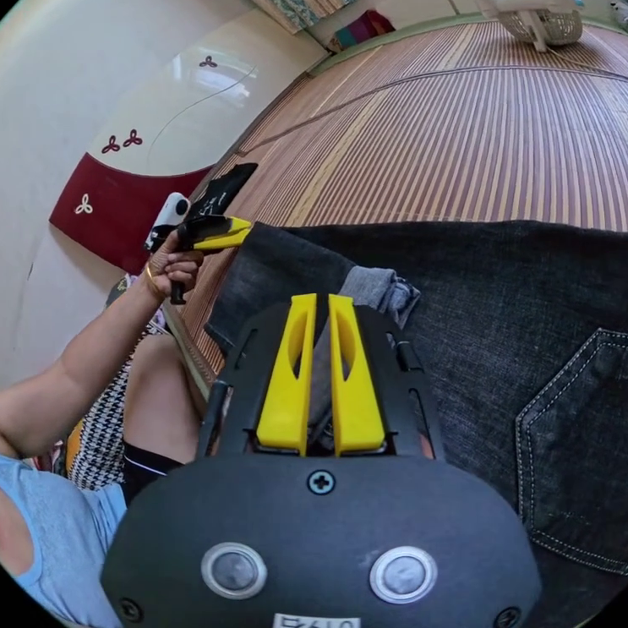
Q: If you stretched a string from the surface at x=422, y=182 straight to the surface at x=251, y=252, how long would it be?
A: approx. 34.3 cm
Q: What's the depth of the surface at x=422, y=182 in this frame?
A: approx. 30.8 cm
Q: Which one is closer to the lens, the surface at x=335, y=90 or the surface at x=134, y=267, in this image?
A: the surface at x=335, y=90
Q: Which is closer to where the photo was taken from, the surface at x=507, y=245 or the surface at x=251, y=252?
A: the surface at x=507, y=245
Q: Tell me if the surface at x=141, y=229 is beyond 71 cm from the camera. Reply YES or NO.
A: YES
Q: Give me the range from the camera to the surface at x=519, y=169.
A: approx. 20.5 cm
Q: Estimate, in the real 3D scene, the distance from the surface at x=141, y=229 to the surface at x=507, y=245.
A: approx. 173.4 cm
